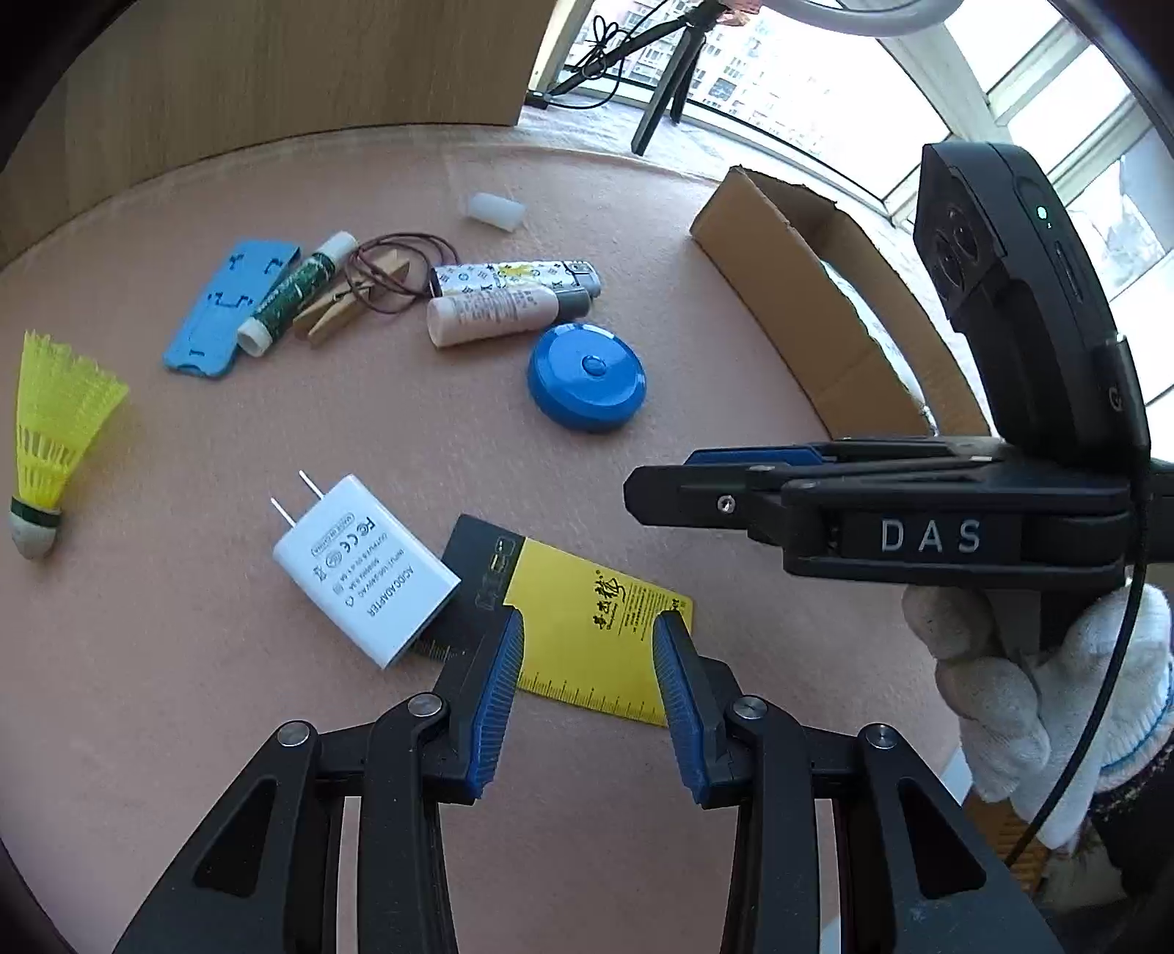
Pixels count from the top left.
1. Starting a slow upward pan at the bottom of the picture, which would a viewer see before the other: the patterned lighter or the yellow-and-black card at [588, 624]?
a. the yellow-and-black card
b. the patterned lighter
a
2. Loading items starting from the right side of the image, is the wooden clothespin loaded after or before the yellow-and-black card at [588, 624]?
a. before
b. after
b
